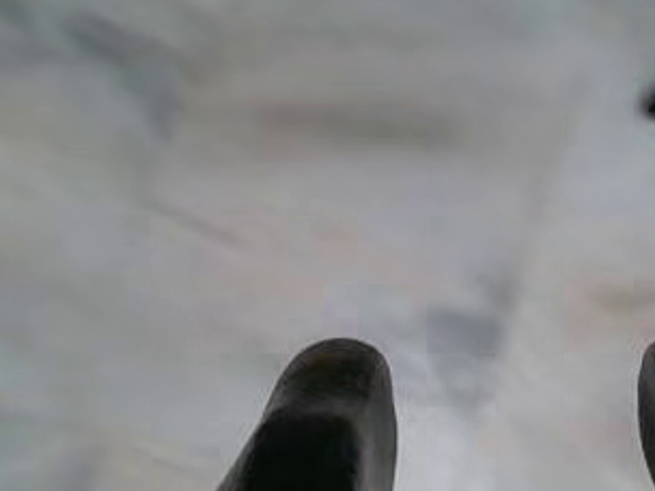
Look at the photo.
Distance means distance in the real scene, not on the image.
A straight line from point (640, 304) to point (324, 9) would be 426mm long.
Point (343, 26) and point (246, 132) sit about 147mm from each other.
Seen from the camera, point (324, 9) lies at a depth of 895mm.
The depth of point (416, 324) is 784mm.
The distance between the camera and point (343, 26) comes out to 889mm.
The actual distance between point (296, 289) and point (416, 324) is close to 116mm.
